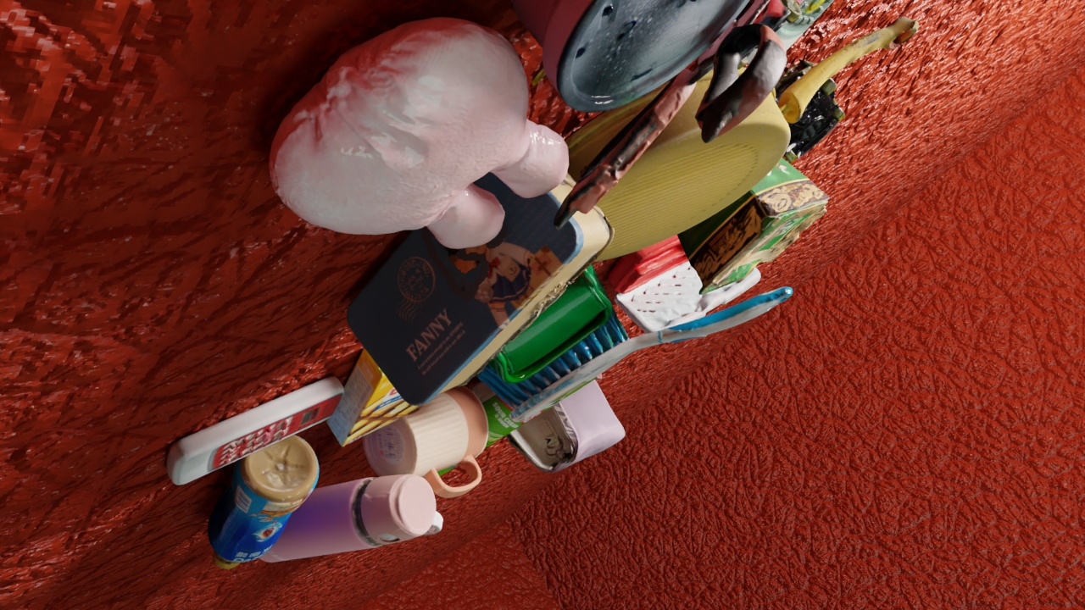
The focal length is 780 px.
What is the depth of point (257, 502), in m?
0.662
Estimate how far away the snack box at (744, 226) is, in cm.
72.8
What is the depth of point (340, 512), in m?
0.731
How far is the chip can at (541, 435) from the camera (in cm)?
88.7
